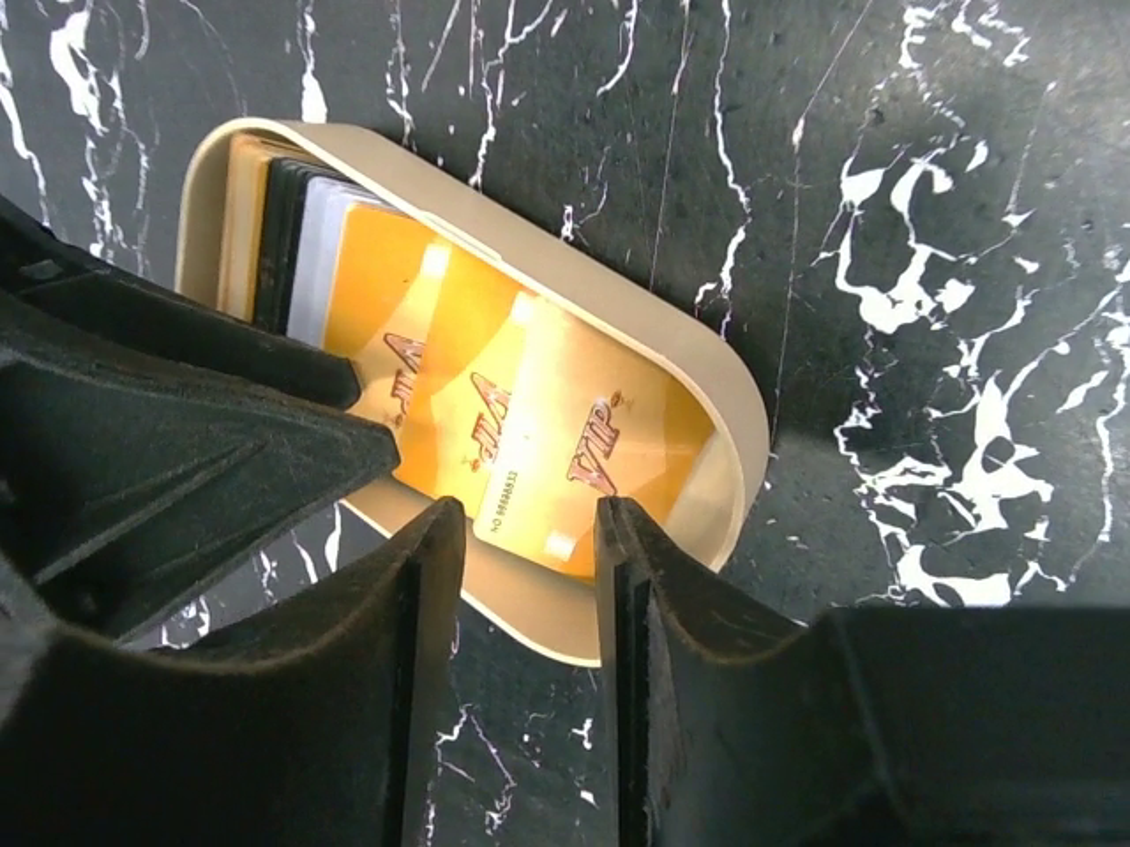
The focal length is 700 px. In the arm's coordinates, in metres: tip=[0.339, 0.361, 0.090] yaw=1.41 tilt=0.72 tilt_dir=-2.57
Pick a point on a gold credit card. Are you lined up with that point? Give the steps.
Gold credit card: at (602, 424)
Going straight down, the gripper lands at: (630, 430)
Gap right in the picture ≈ -0.008 m
Gap up in the picture ≈ 0.001 m
Picture right, in the arm's axes = (cos(yaw), sin(yaw)) = (cos(1.41), sin(1.41)) = (0.160, 0.987)
Picture up, in the arm's axes = (-sin(yaw), cos(yaw)) = (-0.987, 0.160)
Move = gap right × picture right + gap up × picture up = -0.008 × (0.160, 0.987) + 0.001 × (-0.987, 0.160) = (-0.002, -0.008) m
Target = tip + move = (0.339, 0.361) + (-0.002, -0.008) = (0.337, 0.353) m
Length of the move = √((-0.002)² + (-0.008)²) = 0.008 m
Lined up (within 0.02 m)? 0.008 < 0.02, so yes
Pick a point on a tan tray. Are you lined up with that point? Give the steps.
Tan tray: at (542, 607)
Going straight down, the gripper lands at: (630, 430)
Gap right in the picture ≈ -0.022 m
Gap up in the picture ≈ -0.059 m
Picture right, in the arm's axes = (cos(yaw), sin(yaw)) = (cos(1.41), sin(1.41)) = (0.160, 0.987)
Picture up, in the arm's axes = (-sin(yaw), cos(yaw)) = (-0.987, 0.160)
Move = gap right × picture right + gap up × picture up = -0.022 × (0.160, 0.987) + (-0.059) × (-0.987, 0.160) = (0.055, -0.031) m
Target = tip + move = (0.339, 0.361) + (0.055, -0.031) = (0.394, 0.330) m
Length of the move = √(0.055² + (-0.031)²) = 0.063 m
Lined up (within 0.02 m)? 0.063 ≥ 0.02, so no
